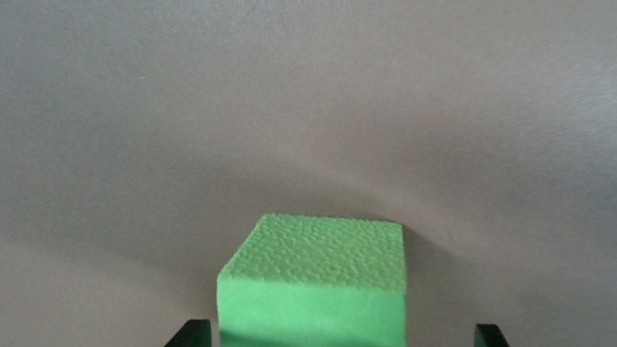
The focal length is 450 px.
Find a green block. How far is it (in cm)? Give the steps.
Pixel: (313, 289)
Edges: (220, 330), (405, 330)
Span in the image = 405 - 220 = 185 px
Real span ≈ 5.7 cm
Distance from the camera = focal length * real span / span in the image = 450 * 5.7 / 185 = 13.9 cm
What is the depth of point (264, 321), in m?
0.137
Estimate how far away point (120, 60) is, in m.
0.178
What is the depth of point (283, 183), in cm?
18.8
